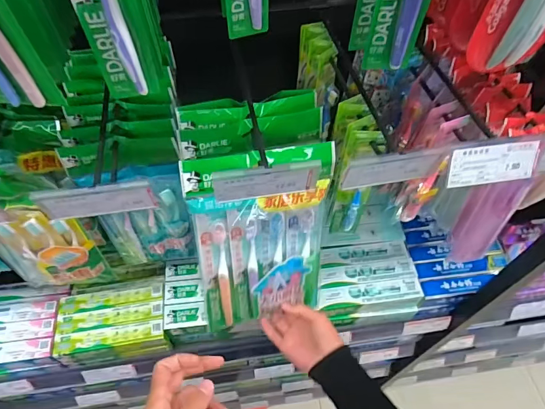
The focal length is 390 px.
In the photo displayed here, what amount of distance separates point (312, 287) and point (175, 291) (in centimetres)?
26.1

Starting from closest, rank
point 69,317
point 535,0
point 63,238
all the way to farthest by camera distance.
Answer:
1. point 535,0
2. point 63,238
3. point 69,317

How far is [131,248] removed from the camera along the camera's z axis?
60.7 cm

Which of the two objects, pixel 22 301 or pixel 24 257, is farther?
pixel 22 301

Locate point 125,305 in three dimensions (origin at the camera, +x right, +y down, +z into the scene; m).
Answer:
(-0.266, 0.183, 0.693)

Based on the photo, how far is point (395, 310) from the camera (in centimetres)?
73.1

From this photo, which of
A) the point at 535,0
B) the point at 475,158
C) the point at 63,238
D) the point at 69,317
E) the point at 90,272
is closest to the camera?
the point at 535,0

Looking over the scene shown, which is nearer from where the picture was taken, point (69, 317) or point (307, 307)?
point (307, 307)

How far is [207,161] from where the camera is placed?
416 mm

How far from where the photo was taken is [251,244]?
49.7cm

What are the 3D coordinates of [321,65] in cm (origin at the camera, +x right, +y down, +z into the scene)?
(6.6, -18.9, 53.7)

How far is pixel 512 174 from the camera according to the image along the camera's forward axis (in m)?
0.397

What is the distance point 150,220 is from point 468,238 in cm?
47.2

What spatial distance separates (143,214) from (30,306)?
0.331m

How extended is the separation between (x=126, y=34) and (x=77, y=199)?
15.4 centimetres

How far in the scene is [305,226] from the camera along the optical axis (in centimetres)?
49.3

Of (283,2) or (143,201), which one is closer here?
(143,201)

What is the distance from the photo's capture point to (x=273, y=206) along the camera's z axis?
46.1cm

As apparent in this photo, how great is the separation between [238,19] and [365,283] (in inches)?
19.85

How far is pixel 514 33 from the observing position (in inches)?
13.06

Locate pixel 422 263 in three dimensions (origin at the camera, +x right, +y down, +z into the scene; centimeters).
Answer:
(27.8, 11.0, 73.3)

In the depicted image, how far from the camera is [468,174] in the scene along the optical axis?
388mm

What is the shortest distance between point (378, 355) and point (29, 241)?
810 mm
